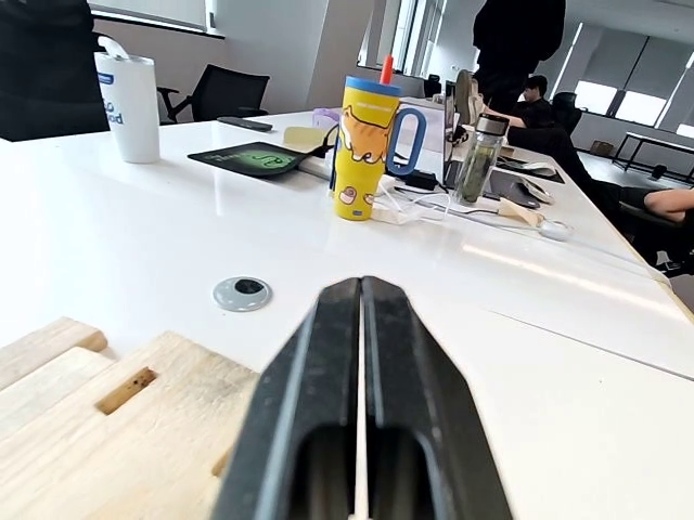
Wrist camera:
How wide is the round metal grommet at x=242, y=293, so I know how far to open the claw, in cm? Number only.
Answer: 5.7
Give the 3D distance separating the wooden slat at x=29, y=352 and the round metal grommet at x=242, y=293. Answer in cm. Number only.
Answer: 16.0
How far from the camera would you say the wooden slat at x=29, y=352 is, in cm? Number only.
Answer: 21.5
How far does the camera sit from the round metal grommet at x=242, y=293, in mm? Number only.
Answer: 336
